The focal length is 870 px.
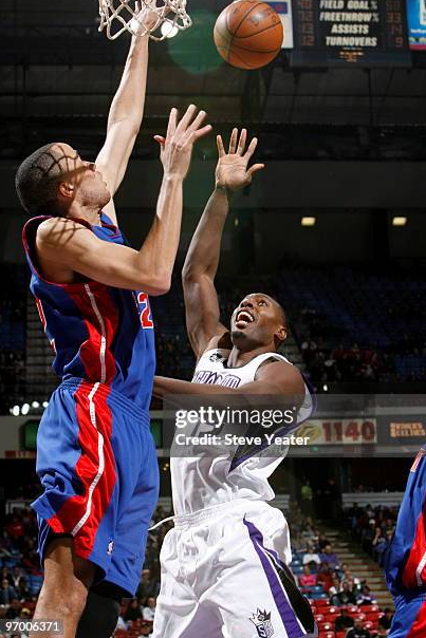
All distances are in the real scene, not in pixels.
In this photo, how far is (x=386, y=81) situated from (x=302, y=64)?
21.0ft

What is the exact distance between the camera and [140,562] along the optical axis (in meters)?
2.40

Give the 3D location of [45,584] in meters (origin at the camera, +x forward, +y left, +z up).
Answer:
(2.19, 0.42, -0.67)

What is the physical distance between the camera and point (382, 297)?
1788 cm

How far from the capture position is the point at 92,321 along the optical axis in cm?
252

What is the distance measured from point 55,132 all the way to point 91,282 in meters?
12.1

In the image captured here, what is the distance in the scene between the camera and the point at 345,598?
1007 centimetres

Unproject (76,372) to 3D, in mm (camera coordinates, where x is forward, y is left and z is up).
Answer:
(2514, 394, -154)

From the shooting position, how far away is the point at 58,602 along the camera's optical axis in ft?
7.06

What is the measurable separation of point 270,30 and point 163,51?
412 inches

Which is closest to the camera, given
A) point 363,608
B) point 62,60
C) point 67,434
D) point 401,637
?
point 67,434

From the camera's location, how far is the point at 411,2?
10036mm

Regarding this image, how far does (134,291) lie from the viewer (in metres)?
2.57

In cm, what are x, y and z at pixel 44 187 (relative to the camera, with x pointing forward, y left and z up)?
(265, 51, 40)

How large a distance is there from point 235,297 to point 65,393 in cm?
1385

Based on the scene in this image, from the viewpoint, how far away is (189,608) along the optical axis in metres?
3.27

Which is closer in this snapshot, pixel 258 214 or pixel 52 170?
pixel 52 170

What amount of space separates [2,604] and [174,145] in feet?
25.9

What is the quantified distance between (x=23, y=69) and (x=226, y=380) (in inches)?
481

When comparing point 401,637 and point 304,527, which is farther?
point 304,527

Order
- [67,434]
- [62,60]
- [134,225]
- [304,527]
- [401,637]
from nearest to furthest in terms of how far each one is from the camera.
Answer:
1. [67,434]
2. [401,637]
3. [304,527]
4. [62,60]
5. [134,225]

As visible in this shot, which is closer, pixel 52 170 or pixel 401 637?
pixel 52 170

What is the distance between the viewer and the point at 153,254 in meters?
2.44
